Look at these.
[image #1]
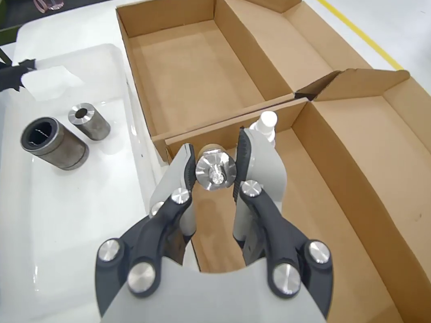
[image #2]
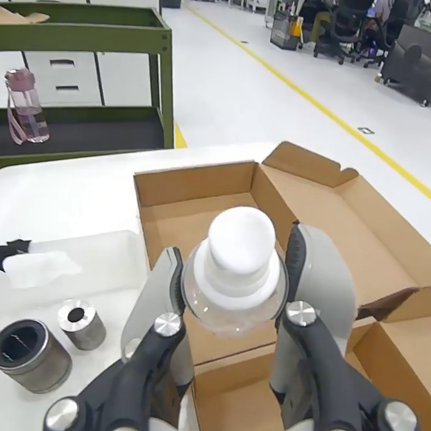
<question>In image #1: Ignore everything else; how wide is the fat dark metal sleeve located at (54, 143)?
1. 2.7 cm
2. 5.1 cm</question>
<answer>2</answer>
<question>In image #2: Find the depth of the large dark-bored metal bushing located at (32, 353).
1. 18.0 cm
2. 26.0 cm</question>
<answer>2</answer>
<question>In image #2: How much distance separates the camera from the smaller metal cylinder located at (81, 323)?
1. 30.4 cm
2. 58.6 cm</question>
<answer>1</answer>
